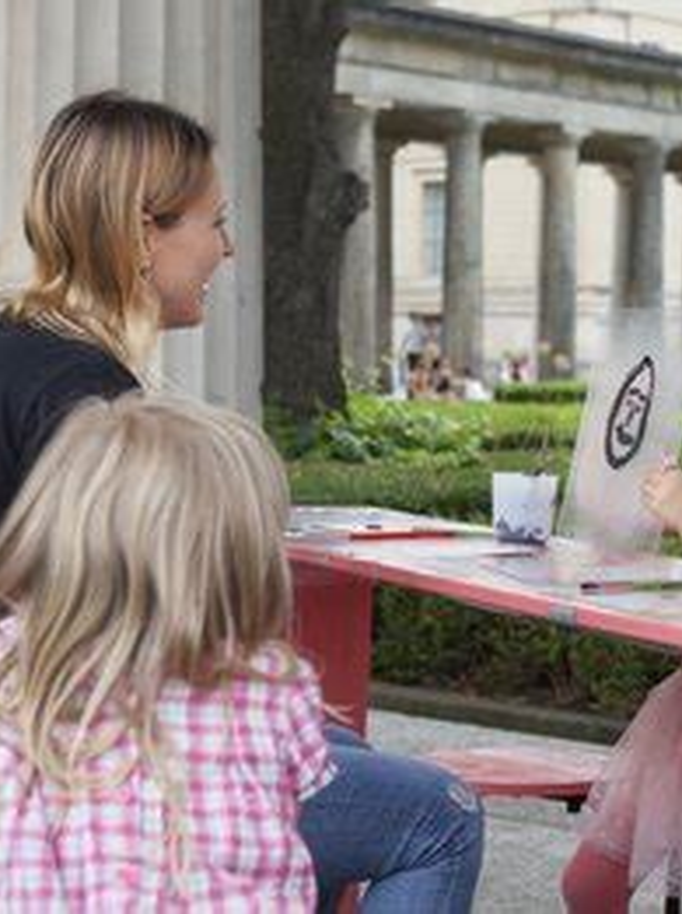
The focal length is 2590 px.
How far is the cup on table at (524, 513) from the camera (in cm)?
515.6
